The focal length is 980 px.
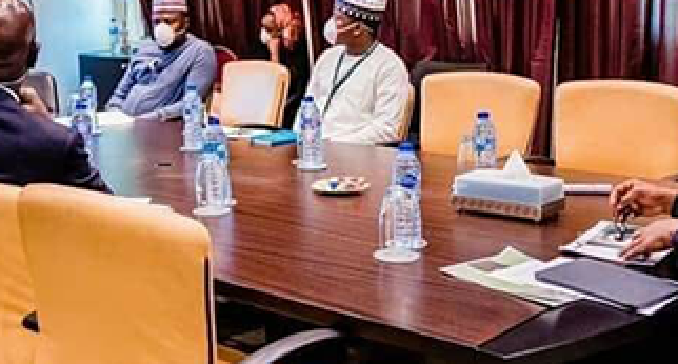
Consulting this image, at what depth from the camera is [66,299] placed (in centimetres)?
172

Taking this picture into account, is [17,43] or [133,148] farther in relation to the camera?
[133,148]

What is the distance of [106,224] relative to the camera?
5.20ft

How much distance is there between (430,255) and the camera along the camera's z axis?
211cm

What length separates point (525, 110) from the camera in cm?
336

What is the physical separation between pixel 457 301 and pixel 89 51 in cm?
512

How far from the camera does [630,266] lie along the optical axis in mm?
2039

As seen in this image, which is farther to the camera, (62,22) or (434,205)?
(62,22)

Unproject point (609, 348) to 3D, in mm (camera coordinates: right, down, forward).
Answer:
(459, 282, 1700)

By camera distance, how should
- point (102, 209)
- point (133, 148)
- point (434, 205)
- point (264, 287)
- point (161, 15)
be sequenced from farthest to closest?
point (161, 15) → point (133, 148) → point (434, 205) → point (264, 287) → point (102, 209)

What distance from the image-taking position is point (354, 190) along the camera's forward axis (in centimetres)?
268

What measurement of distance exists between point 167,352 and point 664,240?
1035 mm

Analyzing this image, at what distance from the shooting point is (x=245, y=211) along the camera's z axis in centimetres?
252

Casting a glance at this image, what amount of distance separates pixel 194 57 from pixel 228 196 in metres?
2.13

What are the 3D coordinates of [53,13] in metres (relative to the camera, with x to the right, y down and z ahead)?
(-1.81, -1.07, 6.17)

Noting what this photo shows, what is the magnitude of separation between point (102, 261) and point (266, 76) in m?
2.73

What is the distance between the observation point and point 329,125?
408 cm

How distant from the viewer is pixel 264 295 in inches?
74.9

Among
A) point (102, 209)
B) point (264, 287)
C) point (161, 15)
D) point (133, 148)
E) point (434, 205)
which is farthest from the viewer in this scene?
point (161, 15)

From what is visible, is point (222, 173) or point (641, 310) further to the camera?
point (222, 173)

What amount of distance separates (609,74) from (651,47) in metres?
0.22

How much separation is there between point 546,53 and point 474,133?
5.49 ft

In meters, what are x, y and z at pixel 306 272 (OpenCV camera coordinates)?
(-0.07, 0.18, 2.01)
